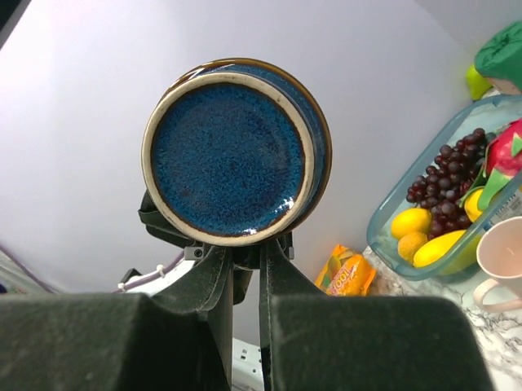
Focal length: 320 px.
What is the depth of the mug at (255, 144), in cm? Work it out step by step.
Actual span ~ 5.9 cm
Opposite edges: (145, 181), (326, 121)
Span in the image = sqrt((326 - 145)**2 + (181 - 121)**2) = 191 px
Distance = focal length * actual span / span in the image = 320 * 5.9 / 191 = 9.9 cm
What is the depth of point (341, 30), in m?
0.722
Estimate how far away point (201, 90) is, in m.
0.092
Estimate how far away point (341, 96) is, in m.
0.750
